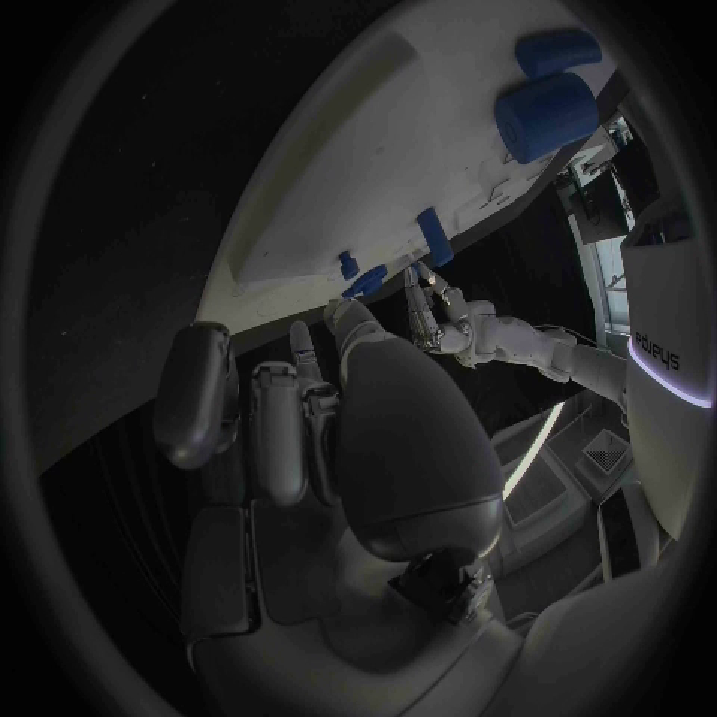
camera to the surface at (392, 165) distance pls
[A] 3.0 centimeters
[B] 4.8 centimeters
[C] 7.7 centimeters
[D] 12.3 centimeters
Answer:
C
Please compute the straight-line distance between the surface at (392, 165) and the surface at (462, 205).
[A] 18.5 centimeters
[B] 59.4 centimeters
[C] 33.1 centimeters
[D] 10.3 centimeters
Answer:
A
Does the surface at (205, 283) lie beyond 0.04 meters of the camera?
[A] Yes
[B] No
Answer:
A
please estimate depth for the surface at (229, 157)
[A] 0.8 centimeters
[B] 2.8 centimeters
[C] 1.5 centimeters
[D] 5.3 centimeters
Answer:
D
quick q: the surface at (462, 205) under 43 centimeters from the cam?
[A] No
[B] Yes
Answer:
B
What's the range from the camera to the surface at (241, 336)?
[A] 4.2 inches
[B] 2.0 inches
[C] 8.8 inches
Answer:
C
